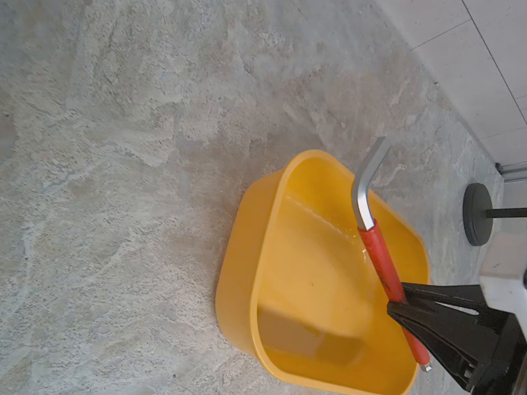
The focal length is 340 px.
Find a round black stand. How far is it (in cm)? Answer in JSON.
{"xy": [477, 202], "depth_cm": 62.6}
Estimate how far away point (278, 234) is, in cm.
30.7
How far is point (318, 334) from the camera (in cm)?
34.0
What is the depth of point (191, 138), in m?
0.258
